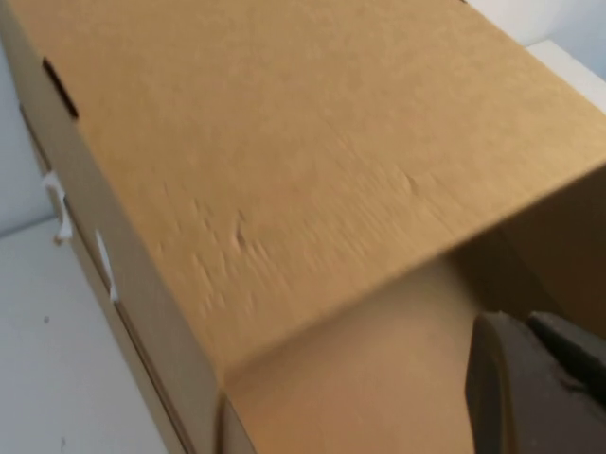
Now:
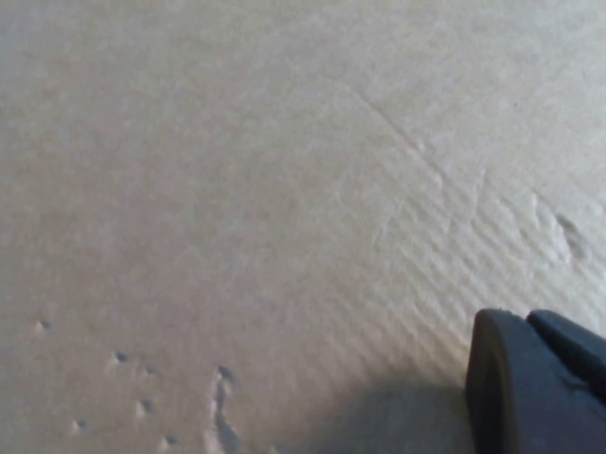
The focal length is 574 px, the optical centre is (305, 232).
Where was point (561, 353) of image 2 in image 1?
on the gripper
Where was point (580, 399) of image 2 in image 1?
on the gripper
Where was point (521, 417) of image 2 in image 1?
on the gripper
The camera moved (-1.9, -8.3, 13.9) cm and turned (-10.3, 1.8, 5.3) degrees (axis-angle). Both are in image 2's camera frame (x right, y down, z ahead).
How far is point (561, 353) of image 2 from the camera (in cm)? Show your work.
In image 1: it moves with the camera, so can't triangulate
Estimated depth ≈ 9.9 cm
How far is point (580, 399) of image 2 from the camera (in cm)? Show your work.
In image 1: it moves with the camera, so can't triangulate
Estimated depth ≈ 8.7 cm
